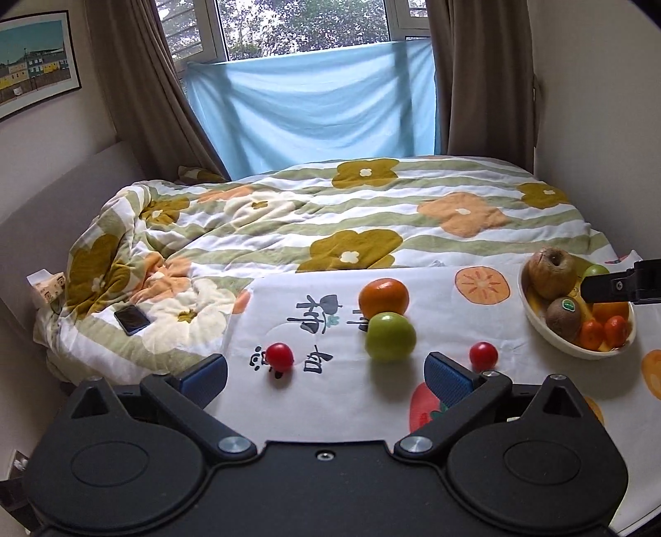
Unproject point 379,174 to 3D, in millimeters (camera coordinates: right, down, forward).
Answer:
(218, -454, 1184)

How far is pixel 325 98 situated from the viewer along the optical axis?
140.0 cm

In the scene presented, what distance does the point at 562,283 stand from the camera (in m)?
0.311

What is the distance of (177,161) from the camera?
5.152 ft

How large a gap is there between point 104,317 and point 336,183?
38.67 inches

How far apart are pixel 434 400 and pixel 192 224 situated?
3.468 ft

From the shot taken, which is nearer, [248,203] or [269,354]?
[269,354]

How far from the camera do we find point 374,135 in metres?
1.514

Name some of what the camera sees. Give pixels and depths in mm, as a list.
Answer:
- flowered quilt [372,215]: 946 mm
- cream bowl [554,337]: 275 mm
- green apple [389,337]: 314 mm
- dark phone [132,319]: 756 mm
- small red tomato [280,357]: 341 mm
- tabletop [438,322]: 369 mm

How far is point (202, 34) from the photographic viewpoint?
1.137 metres

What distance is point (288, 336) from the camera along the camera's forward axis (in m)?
0.389

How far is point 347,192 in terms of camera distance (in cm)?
112.4

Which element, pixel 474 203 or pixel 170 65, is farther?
pixel 170 65

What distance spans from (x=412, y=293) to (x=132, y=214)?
0.976 m

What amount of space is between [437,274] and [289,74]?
143.5cm

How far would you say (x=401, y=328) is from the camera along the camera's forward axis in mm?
317

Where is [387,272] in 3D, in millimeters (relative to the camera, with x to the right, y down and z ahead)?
(94, -20, 461)
